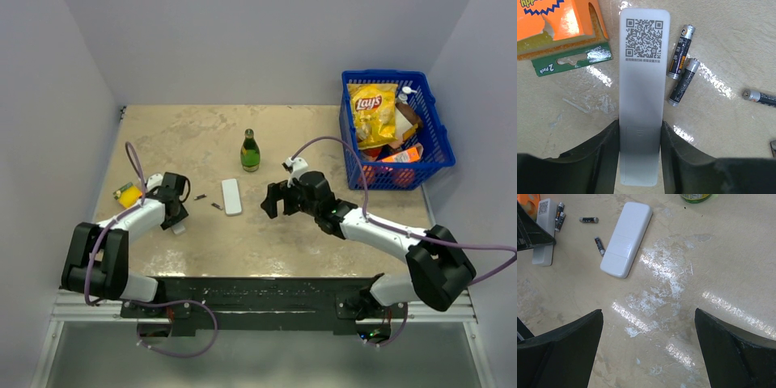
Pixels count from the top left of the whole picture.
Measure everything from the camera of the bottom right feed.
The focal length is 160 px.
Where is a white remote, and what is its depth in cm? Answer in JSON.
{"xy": [627, 236], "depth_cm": 27.0}
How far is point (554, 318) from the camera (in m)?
0.323
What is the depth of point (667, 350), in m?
0.242
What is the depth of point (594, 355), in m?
0.126
